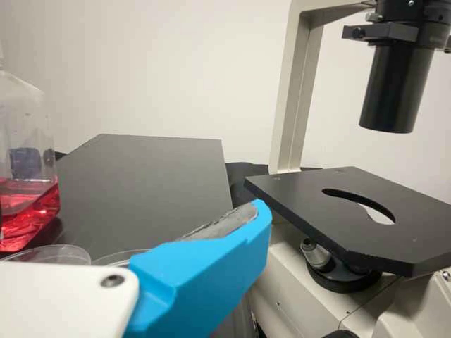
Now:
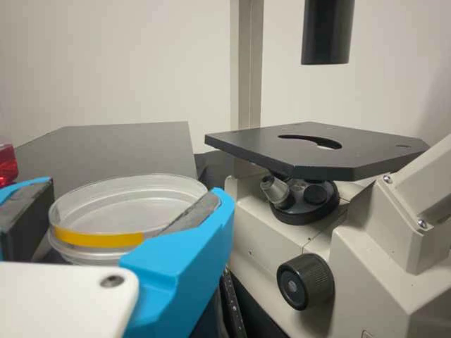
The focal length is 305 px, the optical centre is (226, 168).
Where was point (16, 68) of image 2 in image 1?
[46, 80]
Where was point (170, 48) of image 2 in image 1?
[198, 76]
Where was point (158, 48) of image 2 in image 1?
[186, 74]
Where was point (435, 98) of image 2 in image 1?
out of view
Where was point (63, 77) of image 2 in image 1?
[90, 94]
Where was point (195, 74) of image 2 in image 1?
[219, 103]
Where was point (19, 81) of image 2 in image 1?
[47, 93]
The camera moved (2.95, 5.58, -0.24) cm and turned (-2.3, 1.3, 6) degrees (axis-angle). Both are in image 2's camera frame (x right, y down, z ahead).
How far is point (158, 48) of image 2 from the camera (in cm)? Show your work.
Same point in image 1: (186, 74)
Lens distortion: small
Without the rotation = (186, 74) rotated by (2.3, -1.3, -6) degrees = (168, 65)
Shift in y = 65 - 48 = 17 px
Pixels from centre = 65 - 168 = -103 px
Depth = (focal length * move down - pixels from centre * move ahead) / shift = (305 * 5.58 - (-103) * (-0.24)) / 17 = (1701.9 - 24.72) / 17 = 1677.18 / 17 = 98.7 cm
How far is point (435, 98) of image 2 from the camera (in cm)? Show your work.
Same point in image 1: out of view, so can't triangulate
Depth ~ 86.8 cm
